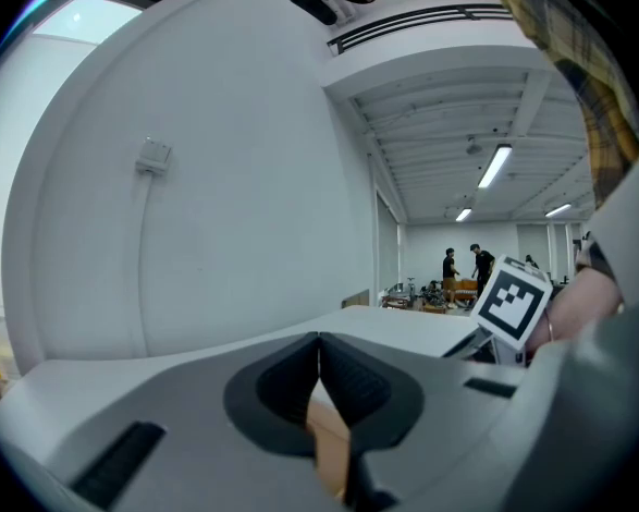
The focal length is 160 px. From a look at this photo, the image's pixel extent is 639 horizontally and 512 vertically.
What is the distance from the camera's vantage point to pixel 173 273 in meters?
0.36

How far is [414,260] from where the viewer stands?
438.9 cm

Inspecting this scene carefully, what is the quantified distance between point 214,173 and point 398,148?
9.716 ft

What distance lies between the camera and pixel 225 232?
1.673 feet

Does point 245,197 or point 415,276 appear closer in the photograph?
point 245,197

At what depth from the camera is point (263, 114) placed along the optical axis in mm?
659

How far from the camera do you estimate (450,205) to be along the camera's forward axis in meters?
3.66

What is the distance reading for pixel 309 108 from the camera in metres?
1.06

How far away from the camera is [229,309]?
1.598ft

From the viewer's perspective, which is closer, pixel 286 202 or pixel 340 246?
pixel 286 202

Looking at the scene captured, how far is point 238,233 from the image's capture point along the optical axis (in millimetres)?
552

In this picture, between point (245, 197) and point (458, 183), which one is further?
point (458, 183)

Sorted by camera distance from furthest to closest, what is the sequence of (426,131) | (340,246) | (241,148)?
(426,131), (340,246), (241,148)

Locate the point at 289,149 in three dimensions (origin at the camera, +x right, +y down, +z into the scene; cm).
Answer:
(-17.3, -60.0, 81.9)

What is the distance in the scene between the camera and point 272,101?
0.71m

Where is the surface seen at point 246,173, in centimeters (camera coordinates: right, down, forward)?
(-29.5, -33.1, 58.8)

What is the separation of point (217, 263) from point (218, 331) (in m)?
0.22

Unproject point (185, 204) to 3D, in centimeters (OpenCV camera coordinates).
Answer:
(-40.1, -15.3, 39.8)

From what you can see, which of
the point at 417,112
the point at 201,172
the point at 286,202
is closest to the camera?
the point at 201,172

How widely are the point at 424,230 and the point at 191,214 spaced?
5.33 meters

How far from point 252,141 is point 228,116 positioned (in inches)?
5.94

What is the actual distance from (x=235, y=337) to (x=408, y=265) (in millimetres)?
4878

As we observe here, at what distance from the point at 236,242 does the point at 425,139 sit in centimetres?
306.4
